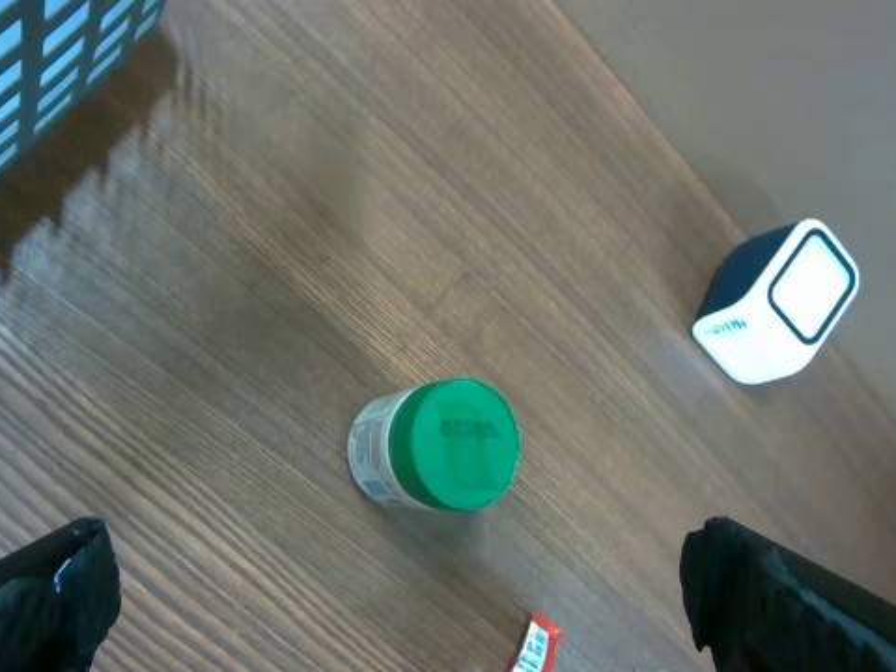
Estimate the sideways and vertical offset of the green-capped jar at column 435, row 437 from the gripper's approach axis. It's 1.3 cm to the right and 10.3 cm down in the gripper's frame.
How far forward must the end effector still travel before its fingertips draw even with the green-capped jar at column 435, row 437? 17.4 cm from the fingertips.
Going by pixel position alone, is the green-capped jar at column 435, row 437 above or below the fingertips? In the photo, the green-capped jar at column 435, row 437 is above the fingertips.
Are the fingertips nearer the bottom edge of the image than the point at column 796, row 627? No.
